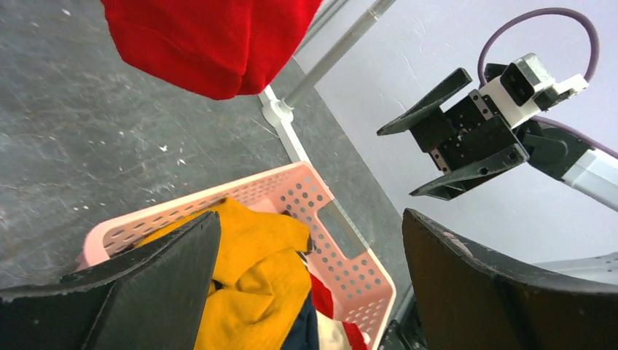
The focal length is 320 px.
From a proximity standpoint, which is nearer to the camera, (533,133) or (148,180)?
(148,180)

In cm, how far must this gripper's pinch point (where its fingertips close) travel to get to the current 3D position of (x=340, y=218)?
27.3

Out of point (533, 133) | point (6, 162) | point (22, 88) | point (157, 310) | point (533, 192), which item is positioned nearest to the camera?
point (157, 310)

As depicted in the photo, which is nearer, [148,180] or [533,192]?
[148,180]

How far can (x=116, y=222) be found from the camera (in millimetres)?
192

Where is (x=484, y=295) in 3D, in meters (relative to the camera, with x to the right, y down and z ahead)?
(0.042, 0.029, 0.076)

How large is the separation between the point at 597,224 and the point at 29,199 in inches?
37.83

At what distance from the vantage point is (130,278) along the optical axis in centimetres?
7.5

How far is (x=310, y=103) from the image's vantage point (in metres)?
0.823

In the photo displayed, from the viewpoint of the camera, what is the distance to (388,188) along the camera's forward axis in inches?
34.85

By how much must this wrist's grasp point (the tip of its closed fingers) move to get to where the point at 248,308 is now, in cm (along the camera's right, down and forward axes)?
(-5.3, 9.4, 11.6)

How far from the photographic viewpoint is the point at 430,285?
111mm

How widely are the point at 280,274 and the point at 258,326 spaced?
0.220 feet

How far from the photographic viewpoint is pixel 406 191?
0.866 metres

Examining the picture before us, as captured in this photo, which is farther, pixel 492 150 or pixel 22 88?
pixel 492 150

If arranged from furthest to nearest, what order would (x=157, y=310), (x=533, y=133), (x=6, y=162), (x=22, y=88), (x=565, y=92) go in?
(x=533, y=133)
(x=565, y=92)
(x=22, y=88)
(x=6, y=162)
(x=157, y=310)

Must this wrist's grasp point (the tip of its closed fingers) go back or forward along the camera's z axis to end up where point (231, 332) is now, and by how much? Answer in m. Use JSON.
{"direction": "forward", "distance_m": 0.097}

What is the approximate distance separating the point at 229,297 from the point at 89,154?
0.621 ft

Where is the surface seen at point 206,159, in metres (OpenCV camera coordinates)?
(-0.140, -0.022, 0.409)

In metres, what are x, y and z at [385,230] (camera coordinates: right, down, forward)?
(0.163, 0.124, 0.717)

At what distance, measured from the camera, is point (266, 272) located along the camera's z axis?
1.016 ft

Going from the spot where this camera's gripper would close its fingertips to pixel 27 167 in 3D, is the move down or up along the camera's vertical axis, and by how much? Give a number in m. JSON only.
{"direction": "up", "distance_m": 0.026}

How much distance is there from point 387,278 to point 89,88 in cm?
41.2

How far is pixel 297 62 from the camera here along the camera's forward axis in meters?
0.994

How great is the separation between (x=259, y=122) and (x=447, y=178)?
0.343m

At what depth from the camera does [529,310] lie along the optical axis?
0.061 metres

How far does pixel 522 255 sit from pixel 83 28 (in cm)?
95.0
